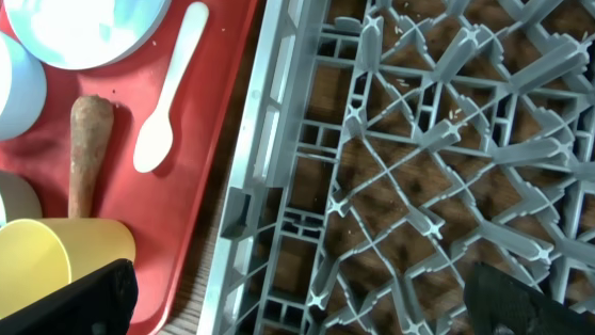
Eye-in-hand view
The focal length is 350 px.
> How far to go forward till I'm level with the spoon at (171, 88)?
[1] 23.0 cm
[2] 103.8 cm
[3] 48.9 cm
1
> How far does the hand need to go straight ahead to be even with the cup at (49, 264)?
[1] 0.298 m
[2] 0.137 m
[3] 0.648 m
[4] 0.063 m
2
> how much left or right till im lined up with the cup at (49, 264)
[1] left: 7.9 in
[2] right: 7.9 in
1
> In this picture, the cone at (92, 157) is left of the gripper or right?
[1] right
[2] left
2
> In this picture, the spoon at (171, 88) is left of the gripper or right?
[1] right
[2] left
2
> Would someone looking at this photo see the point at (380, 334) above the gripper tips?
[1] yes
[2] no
2
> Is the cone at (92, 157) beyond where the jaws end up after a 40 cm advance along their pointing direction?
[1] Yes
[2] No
2
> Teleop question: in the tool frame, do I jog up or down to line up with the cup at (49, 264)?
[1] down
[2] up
1
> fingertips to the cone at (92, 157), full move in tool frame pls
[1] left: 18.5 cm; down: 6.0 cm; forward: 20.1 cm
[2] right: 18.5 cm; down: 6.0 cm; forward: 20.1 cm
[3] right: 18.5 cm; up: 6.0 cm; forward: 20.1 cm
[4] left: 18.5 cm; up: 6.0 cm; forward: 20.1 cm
1
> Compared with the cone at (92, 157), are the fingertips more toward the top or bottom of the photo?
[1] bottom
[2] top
1
